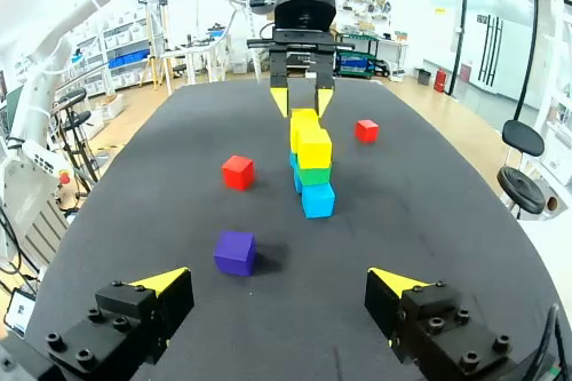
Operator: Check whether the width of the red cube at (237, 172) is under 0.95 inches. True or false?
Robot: false
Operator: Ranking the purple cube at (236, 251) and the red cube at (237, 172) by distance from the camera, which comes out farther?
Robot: the red cube
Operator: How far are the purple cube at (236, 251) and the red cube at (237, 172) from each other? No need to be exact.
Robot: 5 inches
